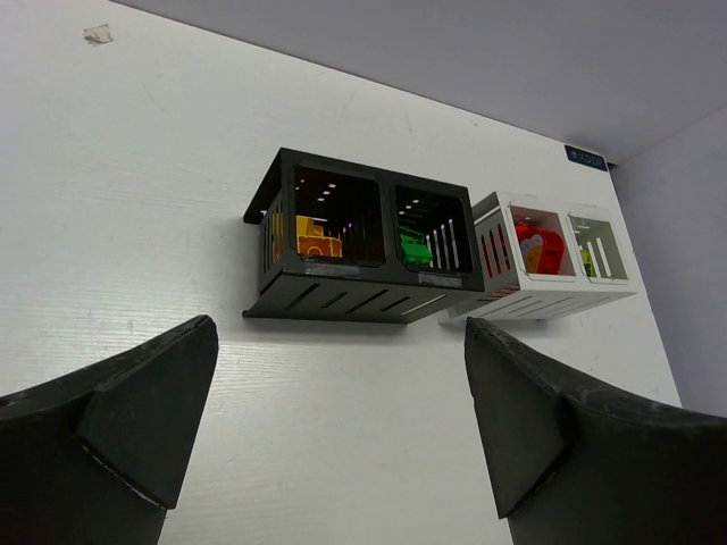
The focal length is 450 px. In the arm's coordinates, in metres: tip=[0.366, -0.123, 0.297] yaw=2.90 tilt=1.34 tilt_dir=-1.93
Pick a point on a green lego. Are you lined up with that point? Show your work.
Green lego: at (417, 254)
Where the gripper would land if it went straight down: (195, 418)
Gap right in the picture: about 0.169 m
Gap up in the picture: about 0.153 m
Picture right, in the arm's axes = (cos(yaw), sin(yaw)) = (cos(2.90), sin(2.90)) = (-0.971, 0.239)
Picture up, in the arm's axes = (-sin(yaw), cos(yaw)) = (-0.239, -0.971)
Move = gap right * picture right + gap up * picture up = 0.169 * (-0.971, 0.239) + 0.153 * (-0.239, -0.971) = (-0.201, -0.108) m
Target = tip + move = (0.366, -0.123) + (-0.201, -0.108) = (0.165, -0.231) m
Length of the move = sqrt((-0.201)^2 + (-0.108)^2) = 0.228 m
Lined up (within 0.02 m)? 0.228 >= 0.02, so no
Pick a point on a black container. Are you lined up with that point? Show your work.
Black container: at (359, 207)
Where the gripper would land if it went straight down: (195, 418)
Gap right in the picture: about 0.102 m
Gap up in the picture: about 0.184 m
Picture right, in the arm's axes = (cos(yaw), sin(yaw)) = (cos(2.90), sin(2.90)) = (-0.971, 0.239)
Picture up, in the arm's axes = (-sin(yaw), cos(yaw)) = (-0.239, -0.971)
Move = gap right * picture right + gap up * picture up = 0.102 * (-0.971, 0.239) + 0.184 * (-0.239, -0.971) = (-0.143, -0.154) m
Target = tip + move = (0.366, -0.123) + (-0.143, -0.154) = (0.223, -0.277) m
Length of the move = sqrt((-0.143)^2 + (-0.154)^2) = 0.210 m
Lined up (within 0.02 m)? 0.210 >= 0.02, so no
